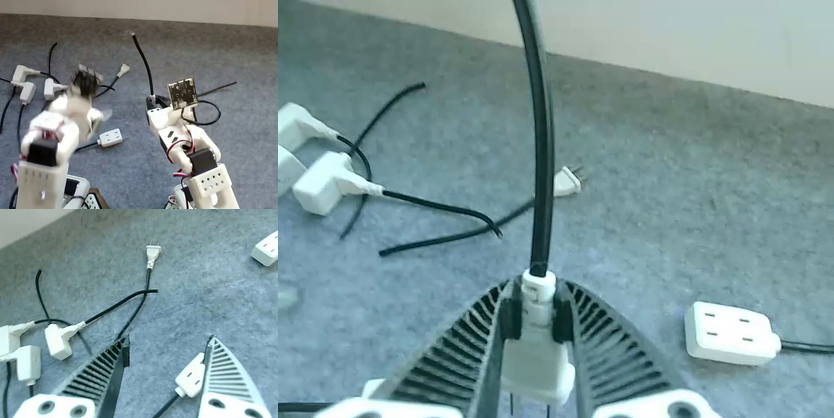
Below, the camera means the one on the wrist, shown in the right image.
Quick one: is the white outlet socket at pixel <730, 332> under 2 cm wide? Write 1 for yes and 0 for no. 0
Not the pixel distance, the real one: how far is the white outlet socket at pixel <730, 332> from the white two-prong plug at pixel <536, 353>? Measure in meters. That's roughly 0.155 m.
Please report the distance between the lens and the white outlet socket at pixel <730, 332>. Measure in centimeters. 23.5 cm or so.
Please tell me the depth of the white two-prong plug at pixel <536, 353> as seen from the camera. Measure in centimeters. Roughly 12.7 cm from the viewpoint.
